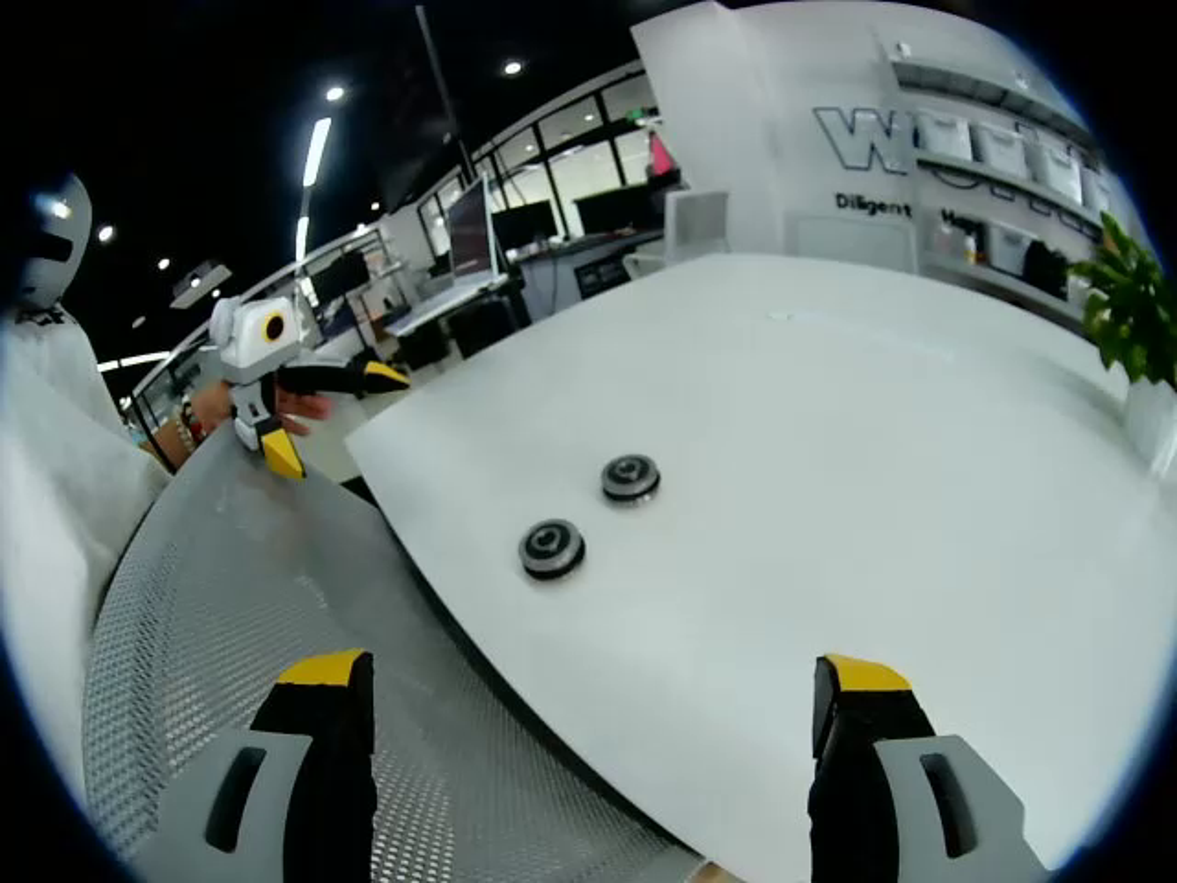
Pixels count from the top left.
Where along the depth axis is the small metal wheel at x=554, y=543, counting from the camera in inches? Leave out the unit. 9.7
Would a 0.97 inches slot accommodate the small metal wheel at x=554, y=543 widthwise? no
